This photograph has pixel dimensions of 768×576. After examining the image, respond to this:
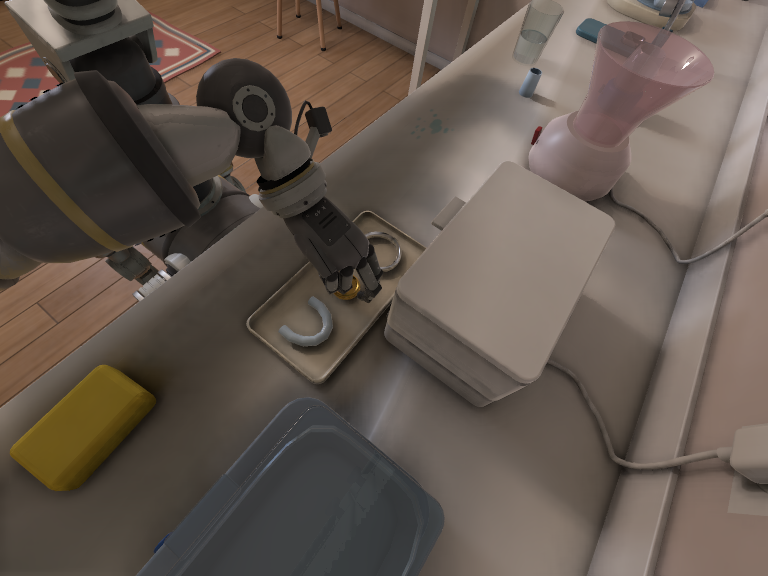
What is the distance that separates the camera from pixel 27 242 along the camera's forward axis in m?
0.22

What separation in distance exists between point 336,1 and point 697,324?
2698 mm

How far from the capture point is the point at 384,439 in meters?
0.38

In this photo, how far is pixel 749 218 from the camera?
1.615 feet

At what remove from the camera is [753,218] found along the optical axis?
0.48 metres

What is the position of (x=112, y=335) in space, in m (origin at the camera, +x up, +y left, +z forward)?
(-0.055, 0.314, 0.403)

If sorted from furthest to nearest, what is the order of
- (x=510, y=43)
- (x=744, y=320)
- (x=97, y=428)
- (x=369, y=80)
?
(x=369, y=80), (x=510, y=43), (x=744, y=320), (x=97, y=428)

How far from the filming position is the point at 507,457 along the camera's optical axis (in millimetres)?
384

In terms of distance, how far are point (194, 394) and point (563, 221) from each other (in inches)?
17.71

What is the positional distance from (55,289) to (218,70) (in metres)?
1.54

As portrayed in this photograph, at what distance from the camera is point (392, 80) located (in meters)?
2.16

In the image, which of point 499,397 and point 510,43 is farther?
point 510,43

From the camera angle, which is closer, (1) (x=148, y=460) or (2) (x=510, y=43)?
(1) (x=148, y=460)

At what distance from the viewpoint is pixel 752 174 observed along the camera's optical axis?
0.56m

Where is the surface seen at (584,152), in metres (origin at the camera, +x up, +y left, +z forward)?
(0.206, -0.304, 0.529)

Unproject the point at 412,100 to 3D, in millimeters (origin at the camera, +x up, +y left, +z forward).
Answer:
(363, -55, 675)

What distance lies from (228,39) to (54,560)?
2.70m

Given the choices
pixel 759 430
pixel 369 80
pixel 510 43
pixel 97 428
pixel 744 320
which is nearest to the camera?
pixel 759 430

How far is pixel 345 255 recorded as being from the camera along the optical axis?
0.34m

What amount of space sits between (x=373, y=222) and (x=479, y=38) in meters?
2.10

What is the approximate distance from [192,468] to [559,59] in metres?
1.03

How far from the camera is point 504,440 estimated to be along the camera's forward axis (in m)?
0.39

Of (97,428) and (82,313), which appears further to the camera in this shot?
(82,313)
